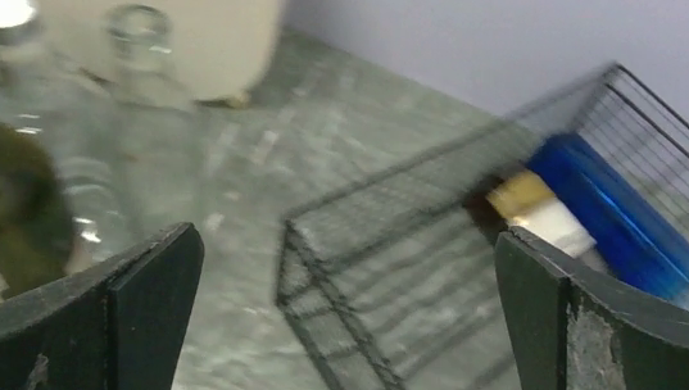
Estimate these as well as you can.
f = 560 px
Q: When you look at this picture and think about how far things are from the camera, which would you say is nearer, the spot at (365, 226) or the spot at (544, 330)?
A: The spot at (544, 330)
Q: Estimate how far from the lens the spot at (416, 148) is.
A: Approximately 610 mm
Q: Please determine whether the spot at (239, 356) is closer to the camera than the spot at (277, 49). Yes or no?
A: Yes
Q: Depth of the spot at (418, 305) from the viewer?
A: Approximately 503 mm
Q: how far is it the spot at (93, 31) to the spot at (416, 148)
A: Approximately 338 mm
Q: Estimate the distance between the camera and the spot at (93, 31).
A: Approximately 505 mm
